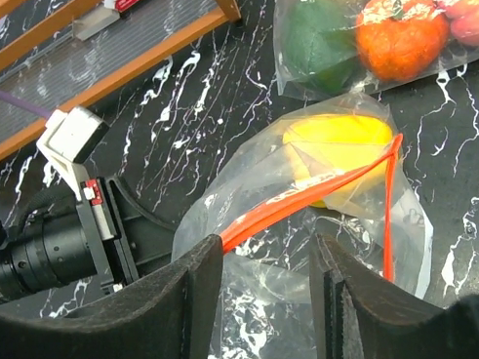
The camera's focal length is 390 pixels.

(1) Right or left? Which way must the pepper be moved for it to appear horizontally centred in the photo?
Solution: left
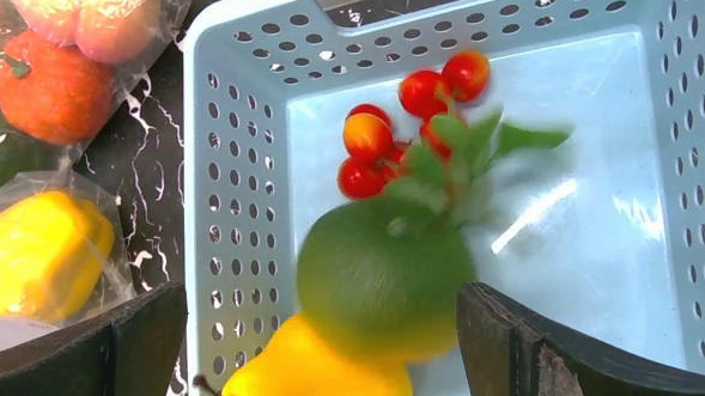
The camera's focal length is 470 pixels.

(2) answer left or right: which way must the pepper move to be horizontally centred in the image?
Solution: right
